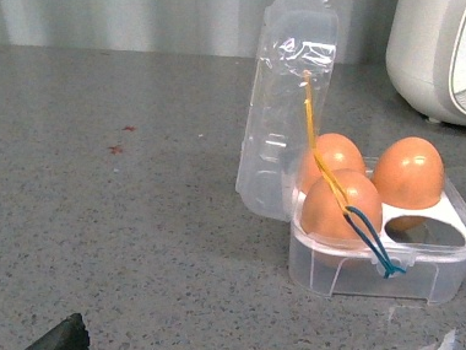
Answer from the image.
Q: Align with the egg seen at (337,151): left or right?
A: right
Q: The egg seen at (337,151): still ahead of the fingertips after they advance 40 cm in the direction they face? (Y/N)
A: N
